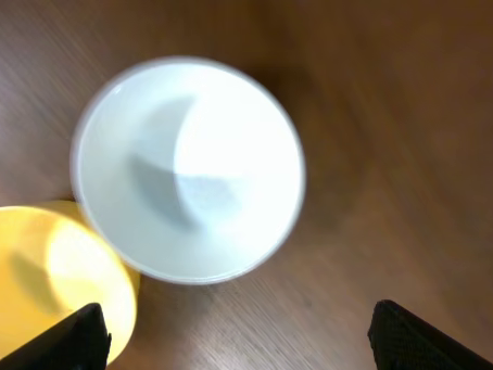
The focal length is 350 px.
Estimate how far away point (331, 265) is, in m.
0.241
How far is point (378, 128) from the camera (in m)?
0.213
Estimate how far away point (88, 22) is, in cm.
20.5
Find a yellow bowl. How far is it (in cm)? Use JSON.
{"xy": [26, 265], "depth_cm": 24.6}
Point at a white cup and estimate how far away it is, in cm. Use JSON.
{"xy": [188, 163], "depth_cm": 22.2}
